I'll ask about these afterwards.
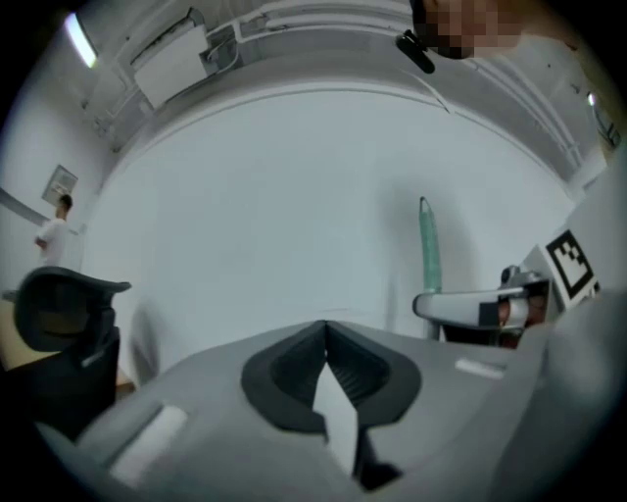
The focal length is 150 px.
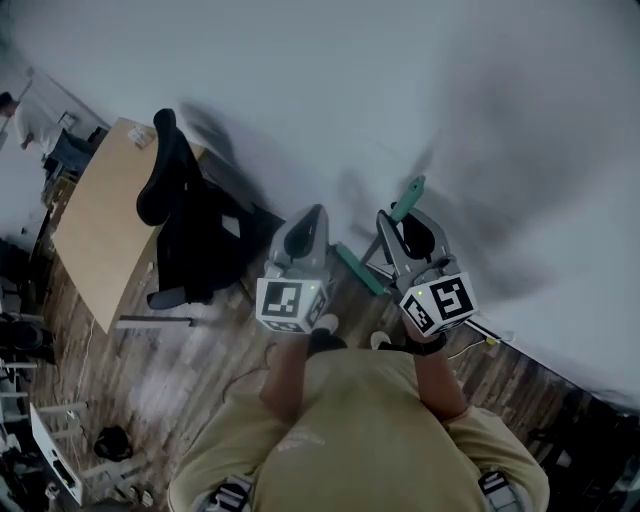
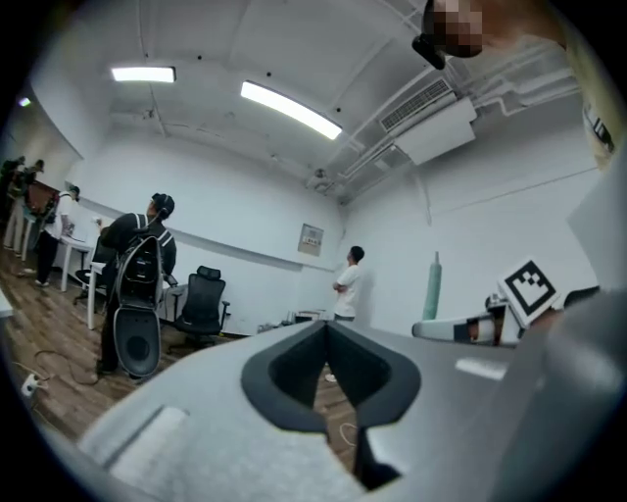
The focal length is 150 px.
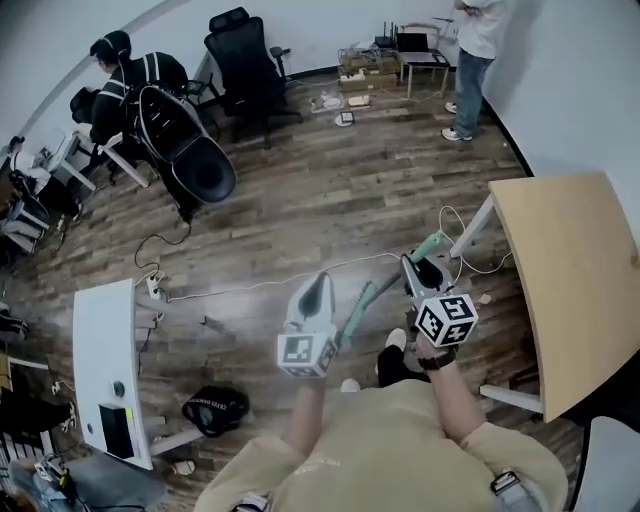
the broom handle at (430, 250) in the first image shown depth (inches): 5.8
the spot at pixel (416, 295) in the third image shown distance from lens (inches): 60.1
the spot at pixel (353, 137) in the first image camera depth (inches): 15.2
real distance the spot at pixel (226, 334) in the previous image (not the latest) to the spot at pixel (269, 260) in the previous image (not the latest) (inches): 56.9
